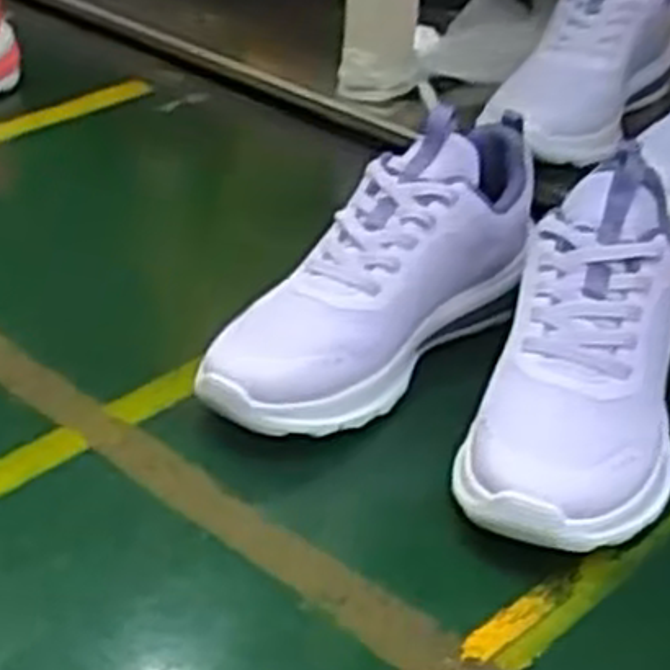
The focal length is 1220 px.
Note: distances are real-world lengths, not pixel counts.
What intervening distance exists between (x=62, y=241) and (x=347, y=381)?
25.91 inches

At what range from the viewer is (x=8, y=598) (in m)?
0.54

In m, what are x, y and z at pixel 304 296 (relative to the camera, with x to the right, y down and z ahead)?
(-0.017, -0.020, 0.662)

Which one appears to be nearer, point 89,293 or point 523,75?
point 523,75

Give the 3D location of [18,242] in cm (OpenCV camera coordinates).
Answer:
(-31.1, -9.1, 119.5)

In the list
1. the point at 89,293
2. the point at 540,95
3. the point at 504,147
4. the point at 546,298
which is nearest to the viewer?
the point at 546,298

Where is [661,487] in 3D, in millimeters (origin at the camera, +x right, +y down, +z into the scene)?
(156, 74, 591)

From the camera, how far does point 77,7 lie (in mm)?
1153

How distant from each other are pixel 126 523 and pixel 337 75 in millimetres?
505

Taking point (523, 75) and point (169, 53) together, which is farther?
point (169, 53)

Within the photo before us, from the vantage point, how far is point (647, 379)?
0.61m

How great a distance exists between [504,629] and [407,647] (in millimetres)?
46

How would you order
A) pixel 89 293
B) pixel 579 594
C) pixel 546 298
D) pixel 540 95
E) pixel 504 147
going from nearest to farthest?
pixel 579 594, pixel 546 298, pixel 504 147, pixel 540 95, pixel 89 293

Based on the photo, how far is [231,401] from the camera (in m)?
0.61

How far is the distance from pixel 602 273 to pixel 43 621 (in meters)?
0.32

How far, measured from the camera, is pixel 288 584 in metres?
0.55

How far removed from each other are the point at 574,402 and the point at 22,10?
77.8cm

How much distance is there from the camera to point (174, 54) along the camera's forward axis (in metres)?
1.07

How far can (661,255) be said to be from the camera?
63.1 centimetres

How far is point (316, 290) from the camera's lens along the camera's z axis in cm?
66.2

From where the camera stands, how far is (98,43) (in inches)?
44.33

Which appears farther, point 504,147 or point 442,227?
point 504,147

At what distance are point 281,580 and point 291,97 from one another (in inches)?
20.66
